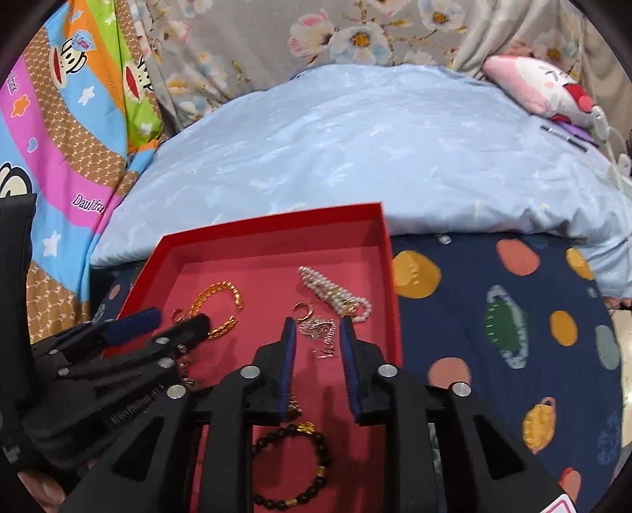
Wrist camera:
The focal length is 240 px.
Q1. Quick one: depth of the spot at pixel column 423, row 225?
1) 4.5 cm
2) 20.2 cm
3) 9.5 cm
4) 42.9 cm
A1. 2

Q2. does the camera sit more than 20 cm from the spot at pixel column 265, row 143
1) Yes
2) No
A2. 1

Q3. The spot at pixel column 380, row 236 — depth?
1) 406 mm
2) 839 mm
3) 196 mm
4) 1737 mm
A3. 3

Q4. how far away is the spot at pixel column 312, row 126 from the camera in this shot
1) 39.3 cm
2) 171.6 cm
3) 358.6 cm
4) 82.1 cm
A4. 1

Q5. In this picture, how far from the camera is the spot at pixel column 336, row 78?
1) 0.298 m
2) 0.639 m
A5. 2

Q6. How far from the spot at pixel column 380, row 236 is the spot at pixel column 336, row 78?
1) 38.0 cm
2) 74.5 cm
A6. 2

